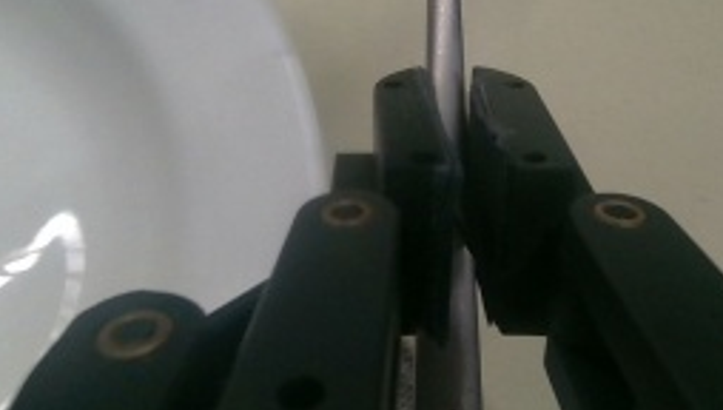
How far back from the lens is the fork at (x=448, y=12), in centimeters? No need to be exact.
around 12 cm
i need the depth for the surface at (x=528, y=44)
[centimeters] No need to be exact.
around 18 cm
Estimate the distance between the camera and the surface at (x=553, y=1). [centimeters] No need to be exact.
around 19 cm
what depth is the surface at (x=337, y=15) at
[centimeters] No need to be exact.
around 18 cm
Which is closest to the camera between the surface at (x=442, y=340) and the surface at (x=283, y=226)?
the surface at (x=442, y=340)
What depth does the camera see the surface at (x=718, y=69) at, in centimeters? No need to be exact.
around 19 cm
